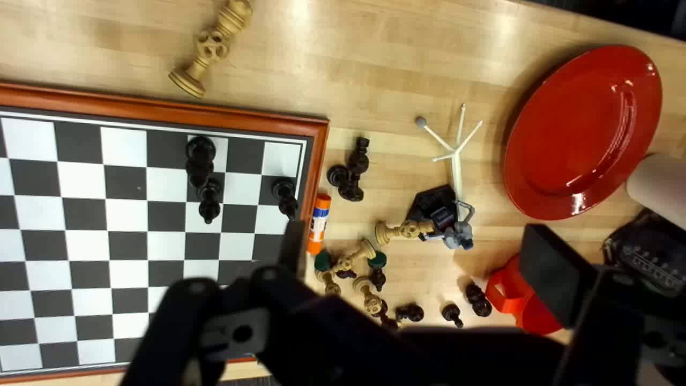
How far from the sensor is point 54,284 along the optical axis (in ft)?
1.45

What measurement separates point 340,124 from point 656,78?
1.479ft

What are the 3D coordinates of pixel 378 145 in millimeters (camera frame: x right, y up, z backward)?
(44, 61, -499)

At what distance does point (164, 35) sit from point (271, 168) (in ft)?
0.55

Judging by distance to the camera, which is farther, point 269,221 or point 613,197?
point 613,197

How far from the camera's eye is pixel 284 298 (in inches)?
4.08

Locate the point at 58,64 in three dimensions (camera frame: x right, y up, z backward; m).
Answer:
(-0.263, 0.119, -0.363)

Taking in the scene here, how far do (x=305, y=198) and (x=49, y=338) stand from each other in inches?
13.66

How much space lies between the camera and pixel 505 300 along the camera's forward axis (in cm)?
62.4

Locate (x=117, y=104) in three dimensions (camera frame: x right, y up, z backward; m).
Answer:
(-0.218, 0.085, -0.379)

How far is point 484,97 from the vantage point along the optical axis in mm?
510

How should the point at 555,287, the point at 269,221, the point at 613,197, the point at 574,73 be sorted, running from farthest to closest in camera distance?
the point at 613,197 > the point at 574,73 > the point at 269,221 > the point at 555,287

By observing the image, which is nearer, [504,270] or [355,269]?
[355,269]

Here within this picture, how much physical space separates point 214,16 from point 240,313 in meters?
0.35

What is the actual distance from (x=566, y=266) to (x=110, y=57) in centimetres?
41.1

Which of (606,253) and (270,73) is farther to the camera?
(606,253)

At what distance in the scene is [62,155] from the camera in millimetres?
383

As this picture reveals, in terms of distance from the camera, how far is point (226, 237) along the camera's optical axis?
0.47m

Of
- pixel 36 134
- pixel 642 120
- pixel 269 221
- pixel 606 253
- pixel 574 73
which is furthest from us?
pixel 606 253

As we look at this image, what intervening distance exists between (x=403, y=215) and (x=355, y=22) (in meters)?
0.27

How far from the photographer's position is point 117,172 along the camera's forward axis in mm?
405

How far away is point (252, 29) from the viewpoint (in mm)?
398

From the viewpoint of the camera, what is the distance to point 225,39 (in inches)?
14.75
